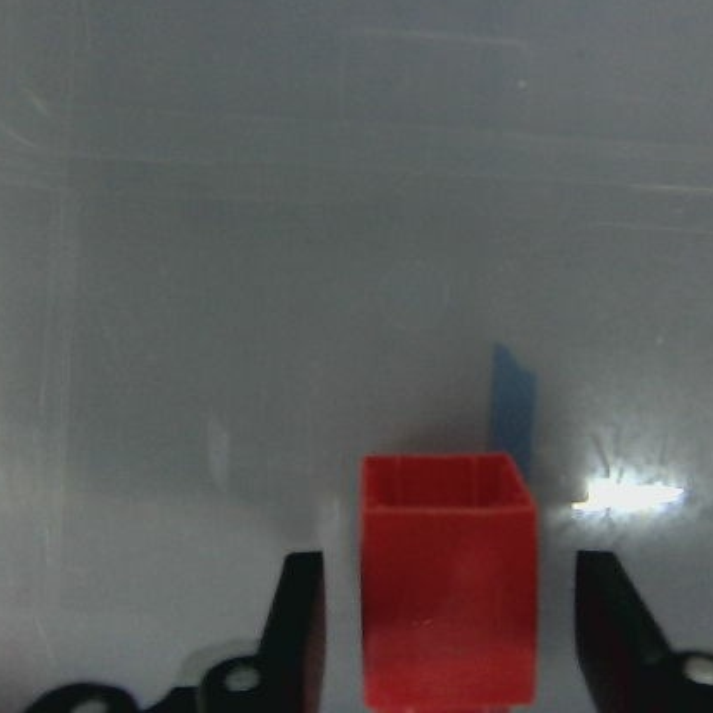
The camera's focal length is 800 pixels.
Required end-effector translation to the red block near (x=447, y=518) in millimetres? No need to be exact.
Left 3 millimetres / up 21 millimetres / back 17 millimetres
